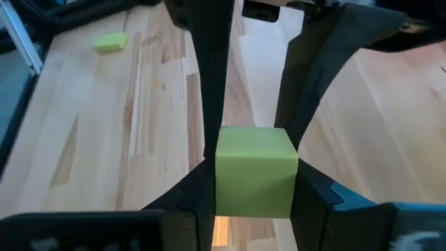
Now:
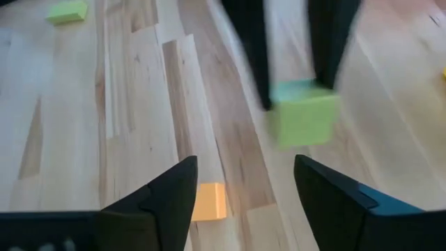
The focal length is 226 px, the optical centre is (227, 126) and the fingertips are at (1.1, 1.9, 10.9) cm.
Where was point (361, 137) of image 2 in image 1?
[363, 180]
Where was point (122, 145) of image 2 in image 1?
[141, 164]
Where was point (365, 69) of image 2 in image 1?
[373, 115]
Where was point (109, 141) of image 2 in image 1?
[130, 159]
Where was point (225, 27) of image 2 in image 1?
[244, 65]
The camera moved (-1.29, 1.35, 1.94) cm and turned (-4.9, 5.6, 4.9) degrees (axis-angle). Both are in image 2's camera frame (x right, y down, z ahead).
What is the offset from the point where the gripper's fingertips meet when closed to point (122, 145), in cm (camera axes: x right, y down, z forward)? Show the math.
Match in image 1: (141, 164)
Lens distortion: small
Without the rotation = (141, 164) rotated by (4.9, -5.6, -4.9) degrees = (119, 154)
Parallax in y = 154 - 145 = 9 px, too small to triangulate
Depth ≈ 26.3 cm
Right of the camera = (x - centre x) × depth / focal length = (122 - 227) × 26.3 / 226 = -12.2 cm
Down from the camera = (y - centre y) × depth / focal length = (145 - 126) × 26.3 / 226 = 2.2 cm
From the fingertips = (right, down, depth) - fingertips = (-12.2, 2.2, 26.3) - (1.1, 1.9, 10.9) = (-13.3, 0.3, 15.4) cm
Would closing now pinch that exact spot? no
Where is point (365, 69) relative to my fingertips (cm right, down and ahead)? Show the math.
Match in image 1: (373, 115)
Lens distortion: small
Without the rotation = (373, 115) rotated by (4.9, -5.6, -4.9) degrees = (343, 86)
Parallax in x = 343 - 365 = -22 px
Pixels from centre = 343 - 227 = 116 px
Depth = (focal length × move right - pixels from centre × move ahead) / parallax = (226 × (-1.29) - 116 × 1.94) / (-22) = (-291.54 - 225.04) / (-22) = -516.58 / (-22) = 23.5 cm
Right of the camera ≈ 14.5 cm
Down from the camera ≈ -6.0 cm
From the fingertips = (right, down, depth) - fingertips = (14.5, -6.0, 23.5) - (1.1, 1.9, 10.9) = (13.4, -7.9, 12.6) cm
Would closing now pinch that exact spot? no
